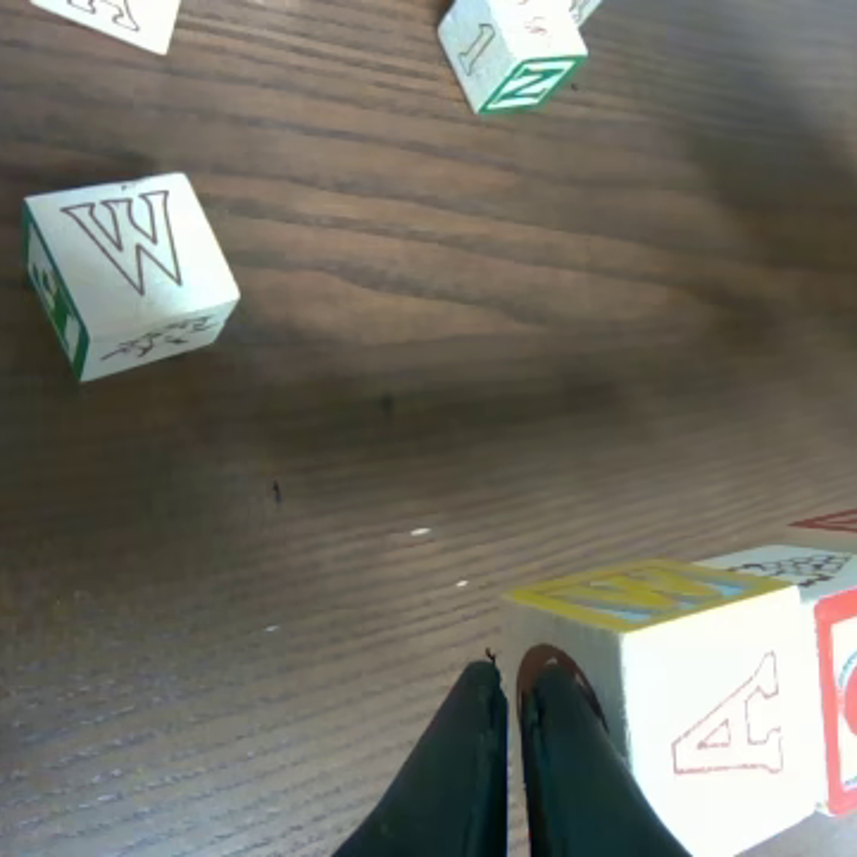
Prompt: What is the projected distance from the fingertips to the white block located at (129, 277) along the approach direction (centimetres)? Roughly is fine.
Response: 7 cm

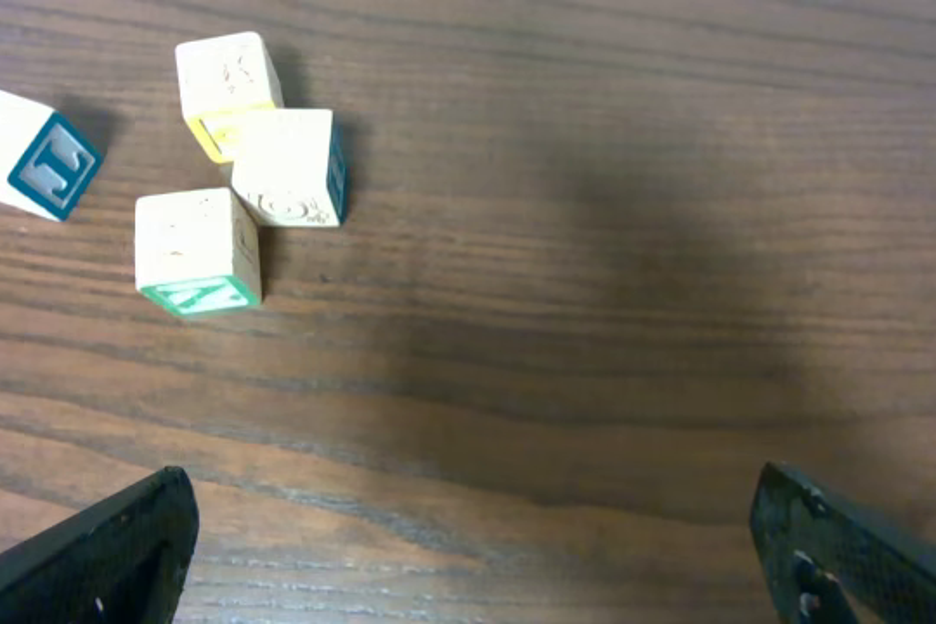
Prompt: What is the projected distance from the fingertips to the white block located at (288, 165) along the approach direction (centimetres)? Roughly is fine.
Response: 11 cm

